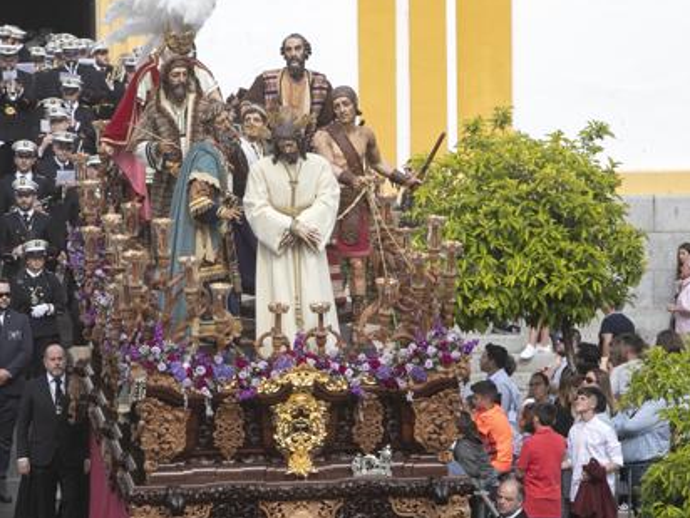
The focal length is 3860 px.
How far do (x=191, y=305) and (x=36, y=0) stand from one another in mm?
25609

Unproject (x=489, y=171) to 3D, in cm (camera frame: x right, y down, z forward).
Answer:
(117, -70, 3109)

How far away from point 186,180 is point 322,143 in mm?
1072

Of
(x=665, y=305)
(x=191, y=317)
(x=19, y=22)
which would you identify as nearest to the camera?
(x=191, y=317)

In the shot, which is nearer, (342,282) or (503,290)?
(342,282)

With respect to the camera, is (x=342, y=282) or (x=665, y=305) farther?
(x=665, y=305)

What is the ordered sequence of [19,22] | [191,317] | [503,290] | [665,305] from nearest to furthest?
1. [191,317]
2. [503,290]
3. [665,305]
4. [19,22]

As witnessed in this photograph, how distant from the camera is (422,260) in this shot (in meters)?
24.5

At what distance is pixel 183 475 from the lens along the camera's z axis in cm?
2382

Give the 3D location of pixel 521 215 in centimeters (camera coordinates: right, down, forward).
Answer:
(141, -35, 3086)

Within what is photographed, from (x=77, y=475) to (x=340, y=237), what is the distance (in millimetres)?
3253

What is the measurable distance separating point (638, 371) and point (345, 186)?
350 centimetres

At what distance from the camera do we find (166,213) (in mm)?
25348

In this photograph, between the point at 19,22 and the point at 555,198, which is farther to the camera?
the point at 19,22

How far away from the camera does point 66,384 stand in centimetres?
2731

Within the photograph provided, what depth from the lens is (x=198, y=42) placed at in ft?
121

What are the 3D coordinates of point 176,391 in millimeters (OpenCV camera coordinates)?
(-1030, 810, 23616)

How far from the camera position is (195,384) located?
23.7 m

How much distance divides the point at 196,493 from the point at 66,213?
7.65 meters

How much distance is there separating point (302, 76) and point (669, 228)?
37.7ft

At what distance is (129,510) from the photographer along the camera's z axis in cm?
2385

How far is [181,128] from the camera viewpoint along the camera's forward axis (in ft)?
83.8

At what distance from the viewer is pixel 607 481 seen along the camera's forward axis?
26.3 m
